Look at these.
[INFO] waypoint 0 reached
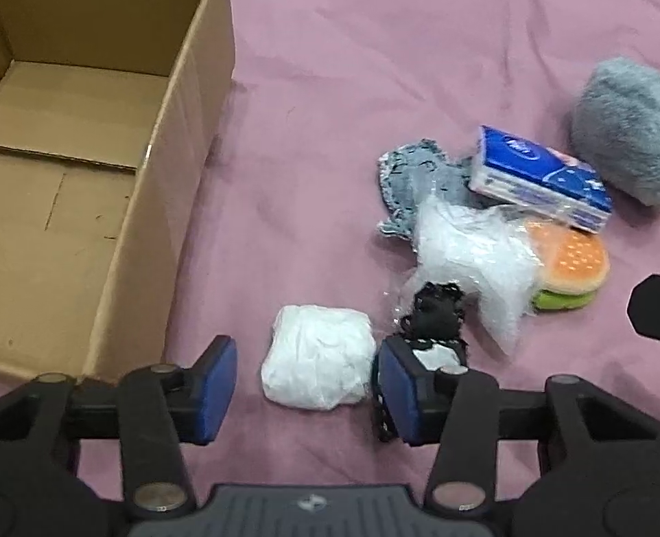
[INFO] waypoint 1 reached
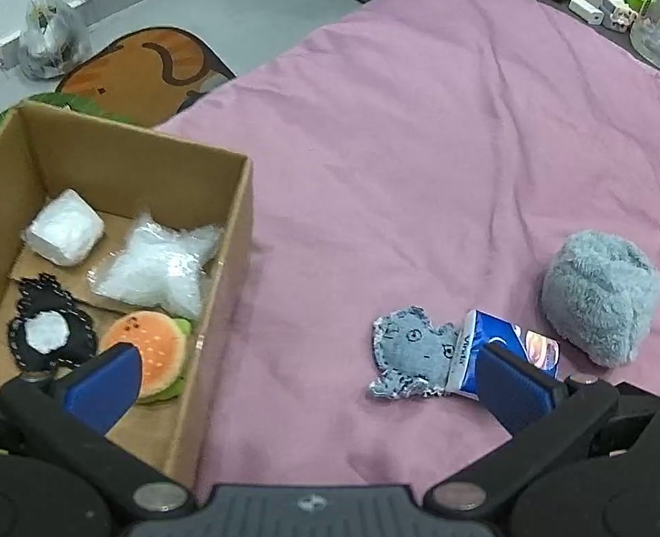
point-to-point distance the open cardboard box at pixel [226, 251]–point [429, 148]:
0.232 metres
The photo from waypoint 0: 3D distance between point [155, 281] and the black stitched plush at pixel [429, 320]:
0.110 metres
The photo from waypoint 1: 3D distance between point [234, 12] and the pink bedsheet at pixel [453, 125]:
1.068 metres
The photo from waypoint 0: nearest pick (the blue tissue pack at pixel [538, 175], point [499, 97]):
the blue tissue pack at pixel [538, 175]
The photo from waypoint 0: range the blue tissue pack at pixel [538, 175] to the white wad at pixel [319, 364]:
0.134 metres
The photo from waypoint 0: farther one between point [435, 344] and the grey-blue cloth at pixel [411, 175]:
the grey-blue cloth at pixel [411, 175]
